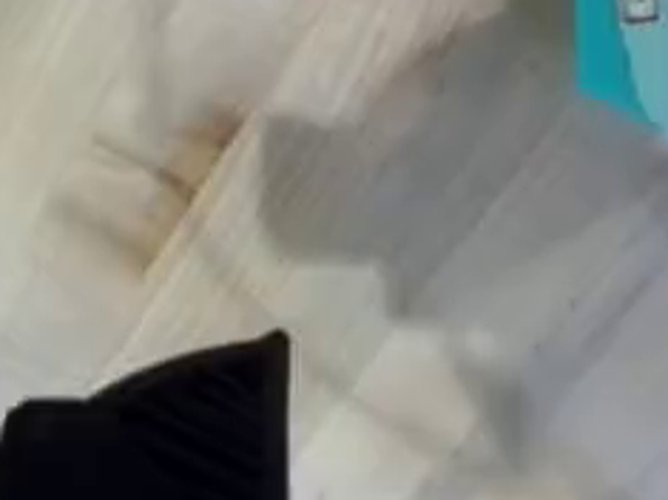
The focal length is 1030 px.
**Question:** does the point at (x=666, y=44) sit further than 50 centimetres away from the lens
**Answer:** No.

